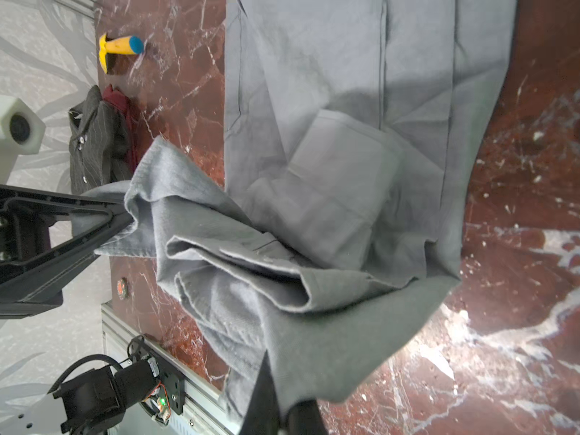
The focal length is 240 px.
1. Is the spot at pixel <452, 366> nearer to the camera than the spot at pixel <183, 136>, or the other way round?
spot at pixel <452, 366>
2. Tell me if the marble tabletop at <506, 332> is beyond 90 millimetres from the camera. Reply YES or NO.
YES.
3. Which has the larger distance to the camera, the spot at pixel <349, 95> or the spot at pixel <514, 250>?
spot at pixel <349, 95>
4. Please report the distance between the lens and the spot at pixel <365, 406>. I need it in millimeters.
231
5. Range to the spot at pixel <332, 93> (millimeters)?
215
